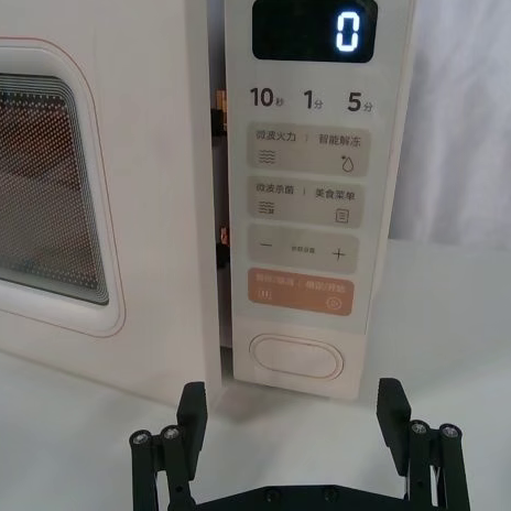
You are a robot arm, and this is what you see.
Query: Find the distance between the button and the camera. Answer in a sentence.
Result: The scene depth at the button is 0.261 m.
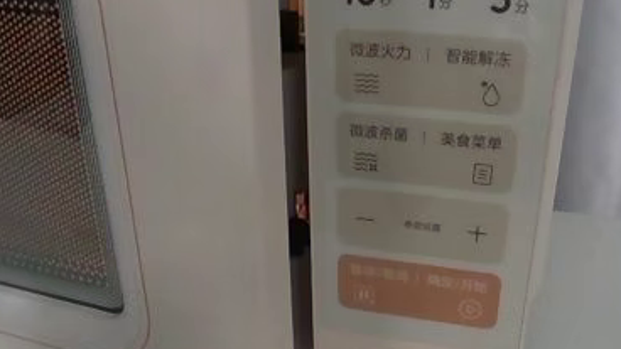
Query: Find the distance between the orange key and the camera. Answer in a sentence.
Result: The scene depth at the orange key is 0.241 m.
